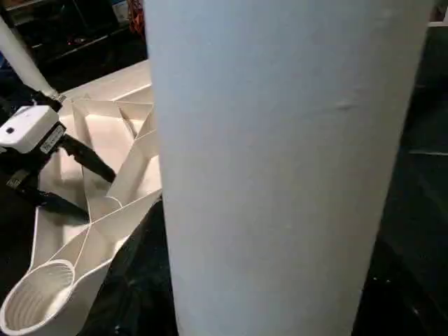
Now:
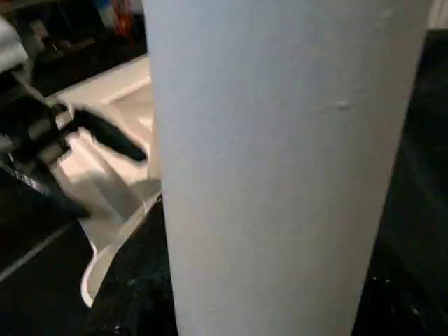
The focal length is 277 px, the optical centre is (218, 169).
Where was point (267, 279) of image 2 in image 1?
out of view
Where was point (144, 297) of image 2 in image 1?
on the gripper
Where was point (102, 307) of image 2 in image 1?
on the gripper
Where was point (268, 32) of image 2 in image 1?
out of view
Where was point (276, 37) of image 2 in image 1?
out of view
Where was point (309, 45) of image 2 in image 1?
out of view
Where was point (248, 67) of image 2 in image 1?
out of view
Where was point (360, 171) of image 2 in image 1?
on the gripper
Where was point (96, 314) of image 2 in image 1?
on the gripper
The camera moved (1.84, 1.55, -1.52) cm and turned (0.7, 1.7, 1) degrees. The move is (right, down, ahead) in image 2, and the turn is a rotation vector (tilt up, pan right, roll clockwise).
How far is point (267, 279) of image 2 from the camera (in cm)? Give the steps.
Match in image 1: out of view, so can't triangulate
Estimated depth ≈ 5.4 cm
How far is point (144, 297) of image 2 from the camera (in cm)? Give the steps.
Match in image 1: it moves with the camera, so can't triangulate
Estimated depth ≈ 6.4 cm
